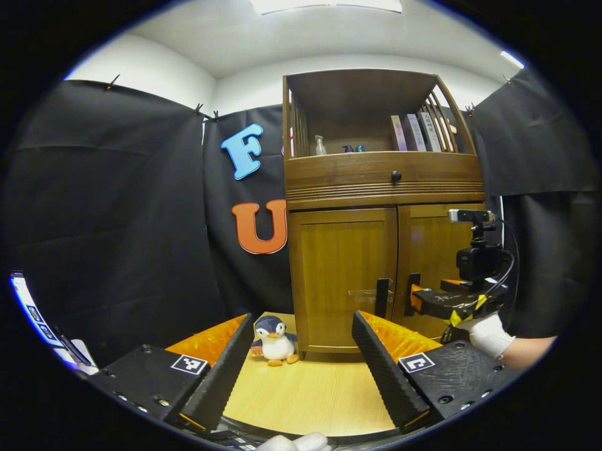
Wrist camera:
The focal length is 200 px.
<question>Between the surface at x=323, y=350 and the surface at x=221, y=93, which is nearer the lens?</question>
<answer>The surface at x=323, y=350</answer>
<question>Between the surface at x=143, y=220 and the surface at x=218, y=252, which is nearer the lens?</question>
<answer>The surface at x=143, y=220</answer>
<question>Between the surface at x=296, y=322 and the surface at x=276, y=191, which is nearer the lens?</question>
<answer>The surface at x=296, y=322</answer>
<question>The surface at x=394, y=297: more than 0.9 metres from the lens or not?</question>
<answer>No</answer>
